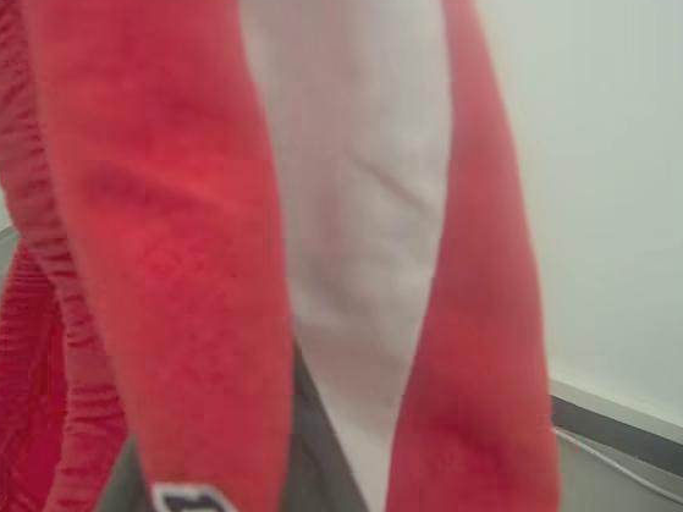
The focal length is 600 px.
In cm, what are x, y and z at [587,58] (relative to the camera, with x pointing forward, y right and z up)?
(55.1, 20.2, 16.7)

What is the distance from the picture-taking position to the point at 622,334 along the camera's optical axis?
26.68 inches

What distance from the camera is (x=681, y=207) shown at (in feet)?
1.920

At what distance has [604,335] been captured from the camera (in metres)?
0.688

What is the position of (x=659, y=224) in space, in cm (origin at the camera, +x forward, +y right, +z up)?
(60.1, 28.1, 2.9)

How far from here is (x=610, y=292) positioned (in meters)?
0.658

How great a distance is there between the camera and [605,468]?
73.4 cm

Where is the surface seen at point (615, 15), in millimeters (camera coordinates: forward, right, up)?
(525, 215, 193)

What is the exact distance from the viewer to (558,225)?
642 millimetres

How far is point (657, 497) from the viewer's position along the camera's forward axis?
2.323 feet

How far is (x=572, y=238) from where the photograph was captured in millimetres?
645

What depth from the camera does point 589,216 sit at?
62.5 cm
